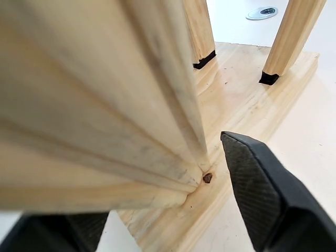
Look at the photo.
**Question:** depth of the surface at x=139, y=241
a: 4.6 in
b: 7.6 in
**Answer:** a

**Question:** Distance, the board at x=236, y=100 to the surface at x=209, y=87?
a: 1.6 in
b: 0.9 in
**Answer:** a

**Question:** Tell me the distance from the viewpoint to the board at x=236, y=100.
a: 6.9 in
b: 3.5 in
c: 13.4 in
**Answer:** a

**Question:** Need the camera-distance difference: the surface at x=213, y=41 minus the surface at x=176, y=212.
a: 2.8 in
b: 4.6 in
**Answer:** b

